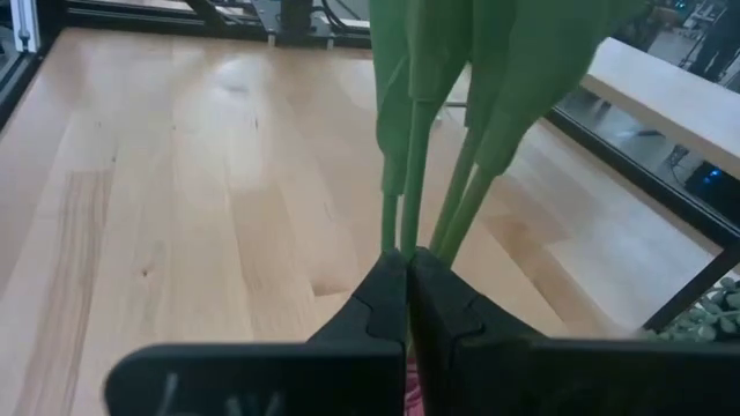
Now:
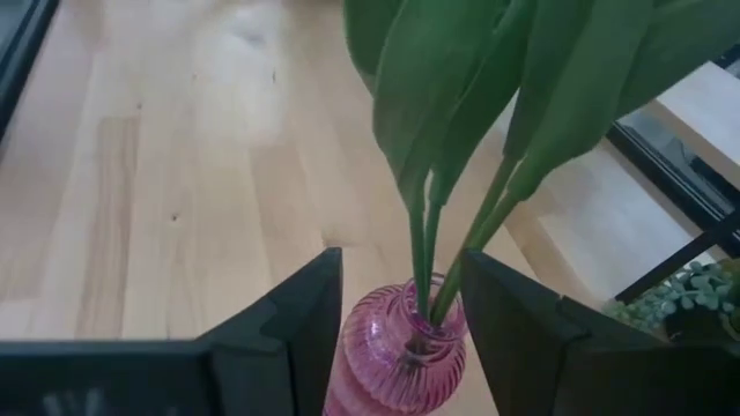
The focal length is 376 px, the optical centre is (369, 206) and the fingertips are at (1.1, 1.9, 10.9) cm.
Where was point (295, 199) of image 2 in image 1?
[280, 244]
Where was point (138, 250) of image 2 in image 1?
[100, 310]
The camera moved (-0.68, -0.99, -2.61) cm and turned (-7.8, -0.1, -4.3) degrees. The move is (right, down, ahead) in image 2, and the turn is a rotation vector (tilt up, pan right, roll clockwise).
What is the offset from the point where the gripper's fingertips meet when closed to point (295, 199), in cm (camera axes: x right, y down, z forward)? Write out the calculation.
Same point in image 1: (280, 244)
Lens distortion: small
With the camera's turn undone = (280, 244) rotated by (7.8, 0.1, 4.3) degrees = (280, 186)
Parallax in x = 280 - 295 = -15 px
Pixels from centre = 280 - 369 = -89 px
Depth = (focal length * move right - pixels from centre * move ahead) / parallax = (376 * (-0.68) - (-89) * (-2.61)) / (-15) = (-255.68 - 232.29) / (-15) = -487.97 / (-15) = 32.5 cm
Right of the camera = (x - centre x) * depth / focal length = (295 - 369) * 32.5 / 376 = -6.4 cm
Down from the camera = (y - centre y) * depth / focal length = (199 - 206) * 32.5 / 376 = -0.6 cm
From the fingertips = (right, down, depth) - fingertips = (-6.4, -0.6, 32.5) - (1.1, 1.9, 10.9) = (-7.5, -2.5, 21.6) cm
Between the fingers? no
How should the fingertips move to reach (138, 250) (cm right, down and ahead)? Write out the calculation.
Same point in image 1: (100, 310)
Lens distortion: small
With the camera's turn undone = (100, 310) rotated by (7.8, 0.1, 4.3) degrees = (102, 237)
Parallax in x = 102 - 138 = -36 px
Pixels from centre = 102 - 369 = -267 px
Depth = (focal length * move right - pixels from centre * move ahead) / parallax = (376 * (-0.68) - (-267) * (-2.61)) / (-36) = (-255.68 - 696.87) / (-36) = -952.55 / (-36) = 26.5 cm
Right of the camera = (x - centre x) * depth / focal length = (138 - 369) * 26.5 / 376 = -16.3 cm
Down from the camera = (y - centre y) * depth / focal length = (250 - 206) * 26.5 / 376 = 3.1 cm
From the fingertips = (right, down, depth) - fingertips = (-16.3, 3.1, 26.5) - (1.1, 1.9, 10.9) = (-17.4, 1.2, 15.6) cm
Between the fingers? no
